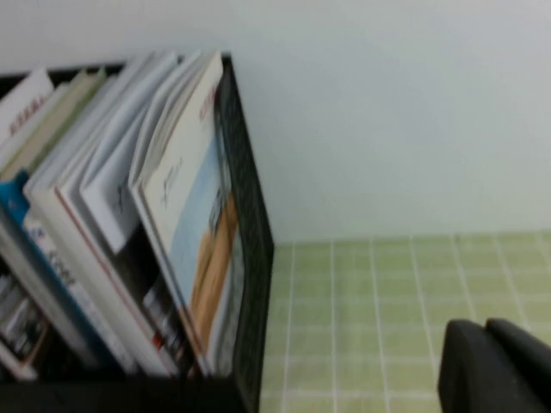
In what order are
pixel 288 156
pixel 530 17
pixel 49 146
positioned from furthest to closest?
pixel 288 156 → pixel 530 17 → pixel 49 146

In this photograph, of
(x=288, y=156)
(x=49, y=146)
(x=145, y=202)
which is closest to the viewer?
(x=145, y=202)

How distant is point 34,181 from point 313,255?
0.404 meters

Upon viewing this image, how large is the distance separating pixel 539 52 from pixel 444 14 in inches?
4.02

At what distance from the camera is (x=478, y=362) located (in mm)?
92

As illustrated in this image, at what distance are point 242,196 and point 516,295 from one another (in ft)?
1.054

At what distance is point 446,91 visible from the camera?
53.1 cm

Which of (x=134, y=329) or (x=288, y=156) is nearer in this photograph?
(x=134, y=329)

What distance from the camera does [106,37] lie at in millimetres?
521

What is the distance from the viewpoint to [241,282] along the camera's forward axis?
57.8 cm

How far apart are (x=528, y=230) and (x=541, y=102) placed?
183mm

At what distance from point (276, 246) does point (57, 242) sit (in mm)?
380

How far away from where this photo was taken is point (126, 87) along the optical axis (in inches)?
17.03

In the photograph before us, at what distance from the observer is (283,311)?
0.603m

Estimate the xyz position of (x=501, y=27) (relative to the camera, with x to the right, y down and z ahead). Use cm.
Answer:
(21.5, -17.2, 48.4)

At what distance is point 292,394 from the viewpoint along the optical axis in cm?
51.7

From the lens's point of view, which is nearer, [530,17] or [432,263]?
[530,17]

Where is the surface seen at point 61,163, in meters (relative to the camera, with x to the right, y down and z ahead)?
(-0.133, -0.031, 0.337)

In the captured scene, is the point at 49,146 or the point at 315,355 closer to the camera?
the point at 49,146

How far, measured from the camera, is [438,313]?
0.572m

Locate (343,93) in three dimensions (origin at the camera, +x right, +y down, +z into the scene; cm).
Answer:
(7.8, -12.4, 54.1)

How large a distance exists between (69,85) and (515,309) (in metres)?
0.507

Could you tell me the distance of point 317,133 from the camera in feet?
1.893
